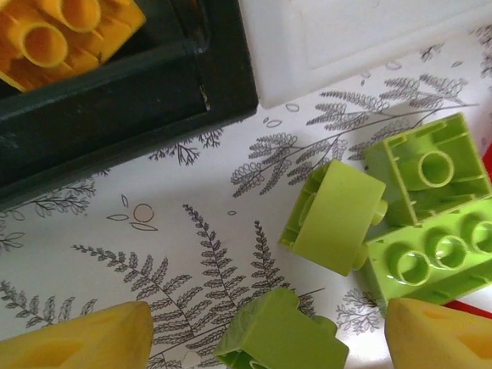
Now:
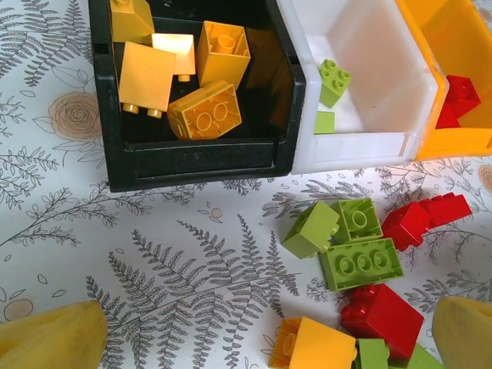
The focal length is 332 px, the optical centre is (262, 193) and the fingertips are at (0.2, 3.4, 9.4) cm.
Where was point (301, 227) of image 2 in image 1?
[305, 217]
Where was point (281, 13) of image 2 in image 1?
out of view
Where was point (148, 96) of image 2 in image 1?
out of view
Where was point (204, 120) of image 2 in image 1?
[43, 43]
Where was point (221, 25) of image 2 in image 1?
out of view
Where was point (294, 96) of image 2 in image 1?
out of view
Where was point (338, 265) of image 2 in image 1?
[395, 267]
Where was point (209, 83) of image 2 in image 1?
out of view
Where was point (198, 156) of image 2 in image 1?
[12, 142]
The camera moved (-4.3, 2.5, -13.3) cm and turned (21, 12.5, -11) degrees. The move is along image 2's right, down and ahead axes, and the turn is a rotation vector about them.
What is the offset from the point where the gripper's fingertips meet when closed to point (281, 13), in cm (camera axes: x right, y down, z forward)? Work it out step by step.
In image 1: out of view, so can't triangulate
Estimated depth: about 22.8 cm
Right of the camera: about 1.3 cm
Down from the camera: about -12.6 cm
Offset = (right, down, depth) - fingertips = (1.3, -12.6, 22.8) - (0.2, 3.4, 9.4) = (1.1, -16.0, 13.4) cm
Is that point where the fingertips would close? no
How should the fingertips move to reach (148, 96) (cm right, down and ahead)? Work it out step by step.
In image 1: out of view, so can't triangulate
Estimated depth: about 21.5 cm
Right of the camera = (x - centre x) * depth / focal length = (148 - 262) * 21.5 / 332 = -7.4 cm
Down from the camera = (y - centre y) * depth / focal length = (96 - 193) * 21.5 / 332 = -6.3 cm
Offset = (right, down, depth) - fingertips = (-7.4, -6.3, 21.5) - (0.2, 3.4, 9.4) = (-7.6, -9.7, 12.1) cm
Is that point where the fingertips would close? no
